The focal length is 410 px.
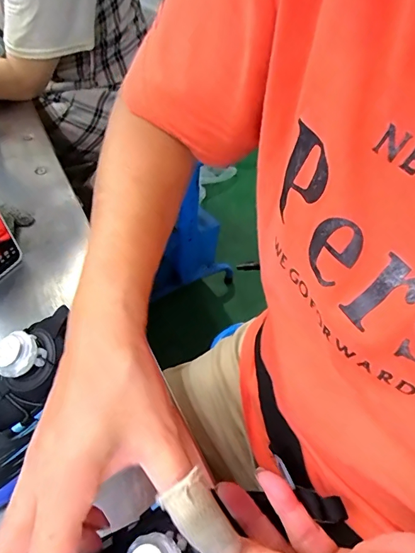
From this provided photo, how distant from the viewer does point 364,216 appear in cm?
16.7

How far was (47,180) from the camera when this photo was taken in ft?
1.95

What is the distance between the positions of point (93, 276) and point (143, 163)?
0.08 meters

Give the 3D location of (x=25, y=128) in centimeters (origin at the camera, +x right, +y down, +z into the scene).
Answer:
(-30.1, -24.1, 67.7)

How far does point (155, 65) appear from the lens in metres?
0.26

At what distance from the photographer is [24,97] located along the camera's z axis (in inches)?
28.62

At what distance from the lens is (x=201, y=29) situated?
22.5cm

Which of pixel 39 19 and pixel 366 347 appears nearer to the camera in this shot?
pixel 366 347

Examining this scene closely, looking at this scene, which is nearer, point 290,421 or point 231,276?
point 290,421

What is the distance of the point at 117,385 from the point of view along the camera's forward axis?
7.47 inches

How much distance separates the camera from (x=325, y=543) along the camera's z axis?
209 millimetres

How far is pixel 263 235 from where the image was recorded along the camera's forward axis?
0.856 feet

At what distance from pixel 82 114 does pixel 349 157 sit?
2.681ft

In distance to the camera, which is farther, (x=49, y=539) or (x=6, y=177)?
(x=6, y=177)

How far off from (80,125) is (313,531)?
87.6 centimetres

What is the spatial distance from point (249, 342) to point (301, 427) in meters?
0.15

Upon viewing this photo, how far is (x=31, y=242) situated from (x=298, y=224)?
1.293 feet

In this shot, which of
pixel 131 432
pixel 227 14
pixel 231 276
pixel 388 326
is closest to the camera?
pixel 388 326

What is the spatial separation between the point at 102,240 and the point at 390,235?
15.0 cm

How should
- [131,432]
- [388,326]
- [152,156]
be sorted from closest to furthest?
[388,326]
[131,432]
[152,156]

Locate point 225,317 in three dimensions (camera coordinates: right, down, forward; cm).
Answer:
(5.7, 14.4, 138.8)

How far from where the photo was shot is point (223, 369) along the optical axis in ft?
1.35

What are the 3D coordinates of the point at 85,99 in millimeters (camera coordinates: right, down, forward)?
(-247, -354, 837)
